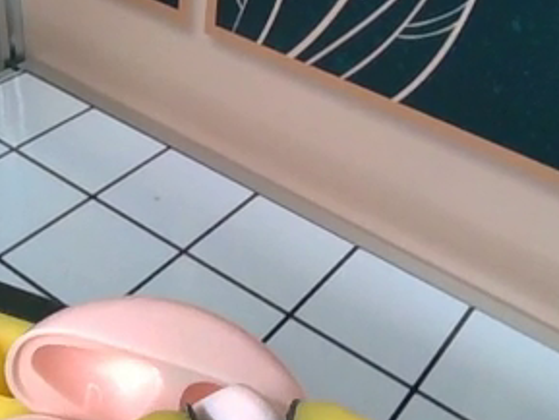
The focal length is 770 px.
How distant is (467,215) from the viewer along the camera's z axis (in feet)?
1.96

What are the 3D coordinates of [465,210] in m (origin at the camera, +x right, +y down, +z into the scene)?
(0.141, -0.001, 0.596)

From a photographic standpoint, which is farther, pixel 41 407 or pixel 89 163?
pixel 89 163

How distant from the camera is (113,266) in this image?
57.4 centimetres

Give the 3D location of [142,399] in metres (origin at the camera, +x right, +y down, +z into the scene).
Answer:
(-0.020, 0.027, 0.111)

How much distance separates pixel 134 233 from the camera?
0.60 meters

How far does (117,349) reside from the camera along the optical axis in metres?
0.11

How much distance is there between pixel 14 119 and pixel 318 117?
291 mm

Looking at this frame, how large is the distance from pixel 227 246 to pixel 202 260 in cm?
2.6

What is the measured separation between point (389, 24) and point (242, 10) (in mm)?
135

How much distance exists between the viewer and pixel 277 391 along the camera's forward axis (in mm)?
110

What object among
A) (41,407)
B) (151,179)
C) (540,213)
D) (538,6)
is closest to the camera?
(41,407)

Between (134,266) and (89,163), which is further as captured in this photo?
(89,163)

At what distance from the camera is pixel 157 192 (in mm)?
646

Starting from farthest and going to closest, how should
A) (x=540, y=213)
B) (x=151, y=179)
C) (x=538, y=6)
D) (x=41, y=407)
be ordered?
(x=151, y=179)
(x=540, y=213)
(x=538, y=6)
(x=41, y=407)

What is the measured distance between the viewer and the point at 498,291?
1.987 feet

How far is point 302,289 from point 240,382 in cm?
47.1

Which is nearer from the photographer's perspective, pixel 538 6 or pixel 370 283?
pixel 538 6

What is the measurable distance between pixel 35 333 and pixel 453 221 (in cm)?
52.6

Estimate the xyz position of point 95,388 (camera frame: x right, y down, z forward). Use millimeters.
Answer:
(-27, 26, 112)

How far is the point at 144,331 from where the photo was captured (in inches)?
4.41

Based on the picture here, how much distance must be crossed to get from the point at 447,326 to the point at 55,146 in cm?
37.2

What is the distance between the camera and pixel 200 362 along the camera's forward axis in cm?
11.0
